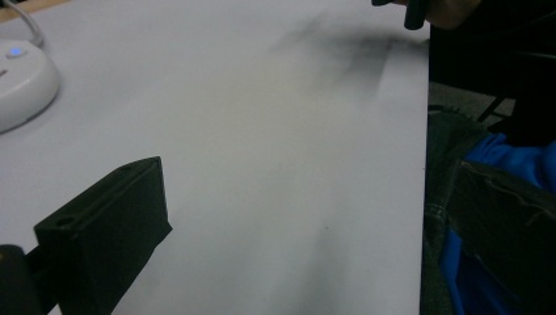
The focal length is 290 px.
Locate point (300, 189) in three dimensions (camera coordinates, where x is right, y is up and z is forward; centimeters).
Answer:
(1.7, -2.3, 21.0)

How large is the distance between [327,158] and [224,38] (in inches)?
9.10

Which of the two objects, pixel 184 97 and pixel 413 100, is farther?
pixel 413 100

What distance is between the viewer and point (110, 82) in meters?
0.28

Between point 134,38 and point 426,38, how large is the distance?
403 millimetres

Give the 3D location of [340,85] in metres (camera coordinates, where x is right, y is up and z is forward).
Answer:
(0.068, 0.078, 0.311)

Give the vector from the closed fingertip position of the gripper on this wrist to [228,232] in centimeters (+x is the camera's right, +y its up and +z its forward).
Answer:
(-4.1, -4.0, 6.8)

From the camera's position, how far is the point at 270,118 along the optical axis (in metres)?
0.26

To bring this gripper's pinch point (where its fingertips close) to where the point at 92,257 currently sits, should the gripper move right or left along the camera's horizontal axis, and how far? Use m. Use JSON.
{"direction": "left", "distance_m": 0.049}

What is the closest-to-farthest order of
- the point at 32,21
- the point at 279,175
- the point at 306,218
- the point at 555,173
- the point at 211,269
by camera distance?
the point at 211,269 → the point at 306,218 → the point at 279,175 → the point at 555,173 → the point at 32,21

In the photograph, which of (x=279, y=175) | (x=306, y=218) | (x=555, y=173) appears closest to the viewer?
(x=306, y=218)

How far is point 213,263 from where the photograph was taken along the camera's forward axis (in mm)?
167

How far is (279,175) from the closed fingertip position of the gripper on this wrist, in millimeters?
104

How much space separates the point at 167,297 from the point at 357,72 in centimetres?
29.4

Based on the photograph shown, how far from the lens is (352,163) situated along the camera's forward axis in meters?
0.23

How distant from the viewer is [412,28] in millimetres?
374

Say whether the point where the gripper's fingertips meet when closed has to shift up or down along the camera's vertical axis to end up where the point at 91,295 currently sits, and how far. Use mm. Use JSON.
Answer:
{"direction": "down", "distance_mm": 22}

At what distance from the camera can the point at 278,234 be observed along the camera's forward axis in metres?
0.18

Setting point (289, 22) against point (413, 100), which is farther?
point (289, 22)

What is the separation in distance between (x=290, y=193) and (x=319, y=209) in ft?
0.08

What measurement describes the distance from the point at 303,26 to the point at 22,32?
34.9 cm

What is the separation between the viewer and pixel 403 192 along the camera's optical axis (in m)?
0.22

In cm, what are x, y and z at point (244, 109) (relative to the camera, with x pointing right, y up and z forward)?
(-3.2, 4.6, 27.0)

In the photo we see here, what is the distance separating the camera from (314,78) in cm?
31.7

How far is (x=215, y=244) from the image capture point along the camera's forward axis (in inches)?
6.89

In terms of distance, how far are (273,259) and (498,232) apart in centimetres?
12.5

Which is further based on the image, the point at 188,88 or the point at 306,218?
the point at 188,88
